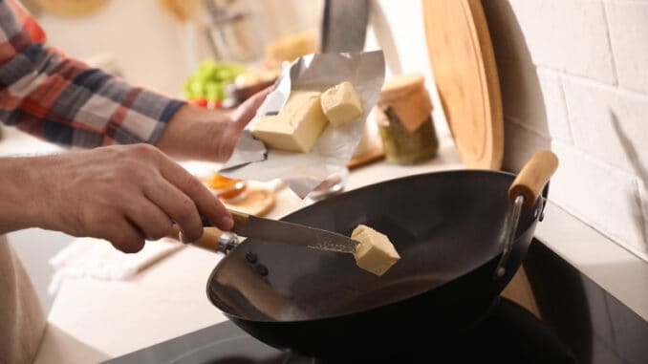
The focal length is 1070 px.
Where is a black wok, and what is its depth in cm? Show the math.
Pixel: (394, 299)
Endpoints: (225, 313), (540, 216)
Span in the image = sqrt((540 - 225)**2 + (313 - 216)**2) = 330 px
Actual span ~ 33.0 cm
Depth = focal length * actual span / span in the image = 1070 * 33.0 / 330 = 107.0 cm
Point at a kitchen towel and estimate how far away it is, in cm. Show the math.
Pixel: (105, 260)
Endpoints: (53, 267), (183, 246)
Span in the image = sqrt((183 - 53)**2 + (267 - 246)**2) = 132 px
Actual span ~ 16.7 cm
Depth = focal length * actual span / span in the image = 1070 * 16.7 / 132 = 135.4 cm
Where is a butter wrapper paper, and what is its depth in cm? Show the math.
Pixel: (329, 139)
Endpoints: (258, 179), (375, 51)
Span in the image = sqrt((375 - 258)**2 + (179 - 51)**2) = 173 px
Actual span ~ 18.3 cm
Depth = focal length * actual span / span in the image = 1070 * 18.3 / 173 = 113.2 cm
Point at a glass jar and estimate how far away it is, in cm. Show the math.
Pixel: (406, 120)
Endpoints: (400, 75), (411, 163)
Span in the image = sqrt((411 - 400)**2 + (163 - 75)**2) = 89 px
Actual span ~ 11.1 cm
Depth = focal length * actual span / span in the image = 1070 * 11.1 / 89 = 133.4 cm
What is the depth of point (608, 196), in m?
1.049
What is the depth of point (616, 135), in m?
0.998
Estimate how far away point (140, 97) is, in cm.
138.0
